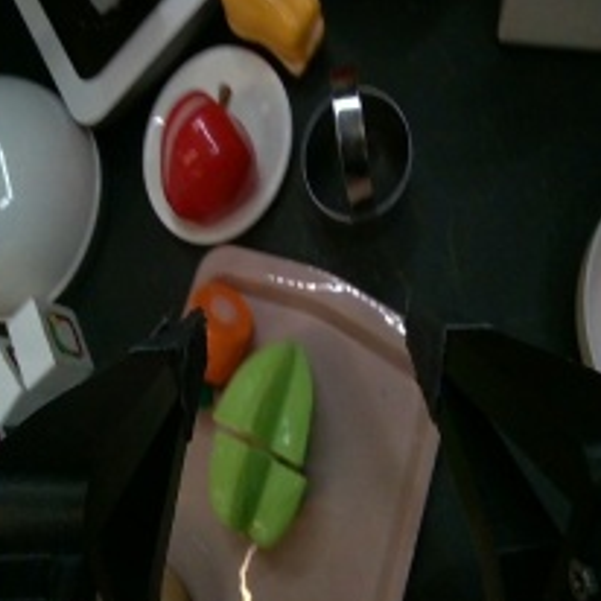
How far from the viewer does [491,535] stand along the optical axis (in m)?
0.106

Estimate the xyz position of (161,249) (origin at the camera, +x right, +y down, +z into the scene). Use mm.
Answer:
(-99, -27, 322)

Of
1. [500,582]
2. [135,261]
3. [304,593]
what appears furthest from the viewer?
[135,261]

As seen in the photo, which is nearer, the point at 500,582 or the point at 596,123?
the point at 500,582

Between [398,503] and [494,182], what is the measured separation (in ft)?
0.511

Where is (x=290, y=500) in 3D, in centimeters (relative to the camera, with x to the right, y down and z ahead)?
(-0.5, 7.7, 24.1)

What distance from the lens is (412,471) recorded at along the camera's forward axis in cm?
25.9

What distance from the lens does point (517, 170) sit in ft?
0.927

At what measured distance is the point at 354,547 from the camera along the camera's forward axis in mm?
258

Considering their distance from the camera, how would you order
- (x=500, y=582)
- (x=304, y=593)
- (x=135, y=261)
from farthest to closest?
(x=135, y=261), (x=304, y=593), (x=500, y=582)

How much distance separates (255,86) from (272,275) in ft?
0.356

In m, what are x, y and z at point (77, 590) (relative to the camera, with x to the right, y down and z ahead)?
(-0.033, 0.032, 0.068)

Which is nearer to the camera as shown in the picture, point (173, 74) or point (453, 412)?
point (453, 412)

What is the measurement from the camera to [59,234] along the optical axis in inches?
11.92

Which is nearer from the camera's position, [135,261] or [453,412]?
[453,412]

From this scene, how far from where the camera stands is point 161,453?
11.6 centimetres

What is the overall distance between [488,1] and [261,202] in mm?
189

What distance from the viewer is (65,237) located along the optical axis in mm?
307

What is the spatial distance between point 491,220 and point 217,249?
174 millimetres

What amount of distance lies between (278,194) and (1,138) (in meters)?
0.181

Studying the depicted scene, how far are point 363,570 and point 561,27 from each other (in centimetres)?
27.0

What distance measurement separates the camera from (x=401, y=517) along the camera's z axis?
0.256 metres

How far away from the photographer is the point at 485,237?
0.278 m
